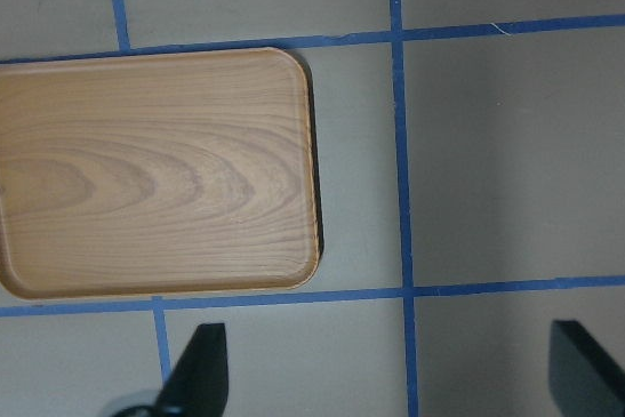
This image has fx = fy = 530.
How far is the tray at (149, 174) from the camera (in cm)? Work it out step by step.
Actual span ≈ 22.5 cm
Opposite edges: (138, 56), (153, 292)
Apparent span = sqrt((153 - 138)^2 + (292 - 56)^2) = 236 px
Depth = focal length * actual span / apparent span = 530 * 22.5 / 236 = 50.5 cm
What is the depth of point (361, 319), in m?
0.513
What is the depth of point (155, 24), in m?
0.471
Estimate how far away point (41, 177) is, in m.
0.495
